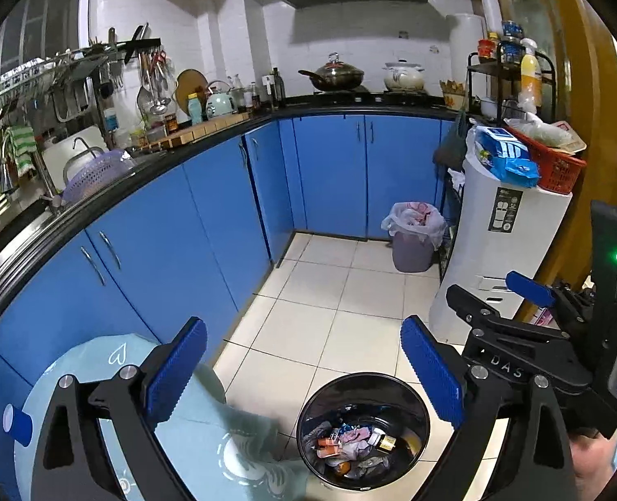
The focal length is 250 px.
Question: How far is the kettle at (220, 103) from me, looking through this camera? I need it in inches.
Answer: I'd say 46.6 inches.

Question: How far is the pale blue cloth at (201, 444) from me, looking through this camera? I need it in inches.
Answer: I'd say 8.2 inches.

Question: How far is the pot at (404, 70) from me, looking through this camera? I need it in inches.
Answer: I'd say 40.1 inches.

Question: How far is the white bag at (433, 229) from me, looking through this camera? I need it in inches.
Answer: I'd say 42.6 inches.

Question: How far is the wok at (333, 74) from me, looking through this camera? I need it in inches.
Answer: I'd say 45.6 inches.

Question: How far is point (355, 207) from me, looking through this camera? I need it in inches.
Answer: I'd say 54.9 inches.

